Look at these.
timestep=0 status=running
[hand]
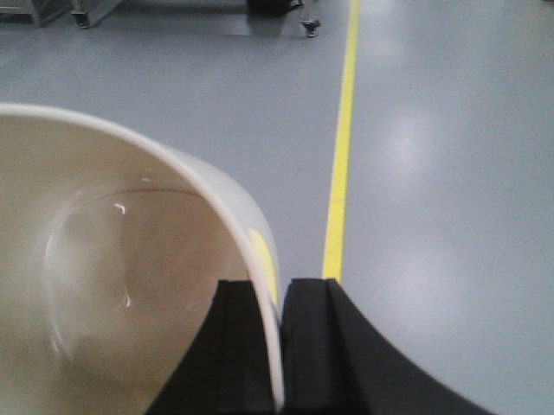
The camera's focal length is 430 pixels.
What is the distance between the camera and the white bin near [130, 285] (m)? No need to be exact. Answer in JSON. {"answer_m": 0.2}
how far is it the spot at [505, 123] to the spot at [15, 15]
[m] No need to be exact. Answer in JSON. {"answer_m": 3.1}
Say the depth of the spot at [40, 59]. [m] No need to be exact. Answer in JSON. {"answer_m": 2.4}
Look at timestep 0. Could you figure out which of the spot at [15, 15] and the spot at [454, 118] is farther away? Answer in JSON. {"answer": "spot at [15, 15]"}
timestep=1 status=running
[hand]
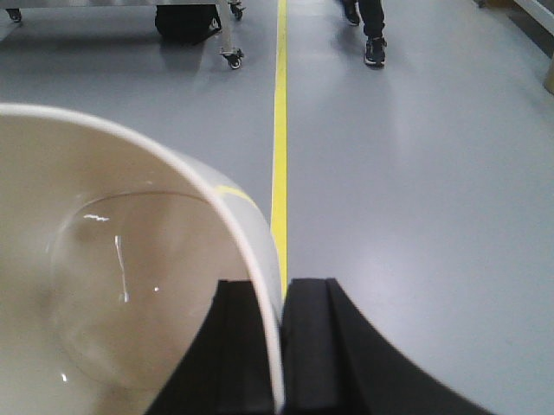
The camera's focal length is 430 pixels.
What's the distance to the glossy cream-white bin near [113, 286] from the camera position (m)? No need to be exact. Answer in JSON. {"answer_m": 0.2}
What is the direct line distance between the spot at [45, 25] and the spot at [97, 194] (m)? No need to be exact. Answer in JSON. {"answer_m": 3.0}
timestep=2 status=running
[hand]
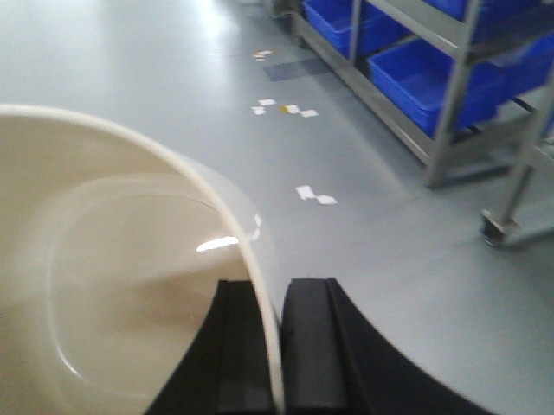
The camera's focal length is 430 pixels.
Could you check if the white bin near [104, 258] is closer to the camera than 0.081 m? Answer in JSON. {"answer": false}
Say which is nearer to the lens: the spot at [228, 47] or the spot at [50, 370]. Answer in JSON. {"answer": "spot at [50, 370]"}
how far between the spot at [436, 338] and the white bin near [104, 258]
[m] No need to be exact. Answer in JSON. {"answer_m": 1.1}
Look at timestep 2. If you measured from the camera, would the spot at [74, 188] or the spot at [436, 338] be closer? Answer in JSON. {"answer": "spot at [74, 188]"}
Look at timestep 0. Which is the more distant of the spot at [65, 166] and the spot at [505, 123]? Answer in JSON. {"answer": "spot at [505, 123]"}
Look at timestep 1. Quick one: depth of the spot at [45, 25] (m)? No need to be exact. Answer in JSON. {"answer_m": 2.7}
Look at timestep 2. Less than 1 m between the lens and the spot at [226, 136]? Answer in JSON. {"answer": false}
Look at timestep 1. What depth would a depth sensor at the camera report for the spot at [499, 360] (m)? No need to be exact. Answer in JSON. {"answer_m": 1.1}
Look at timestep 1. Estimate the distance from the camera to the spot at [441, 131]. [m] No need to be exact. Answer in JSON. {"answer_m": 1.8}
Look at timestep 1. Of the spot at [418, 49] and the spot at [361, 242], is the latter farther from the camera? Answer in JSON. {"answer": false}
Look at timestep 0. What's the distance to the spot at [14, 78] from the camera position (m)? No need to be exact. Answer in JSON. {"answer_m": 2.2}
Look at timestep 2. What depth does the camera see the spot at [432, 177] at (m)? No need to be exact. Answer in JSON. {"answer_m": 1.5}
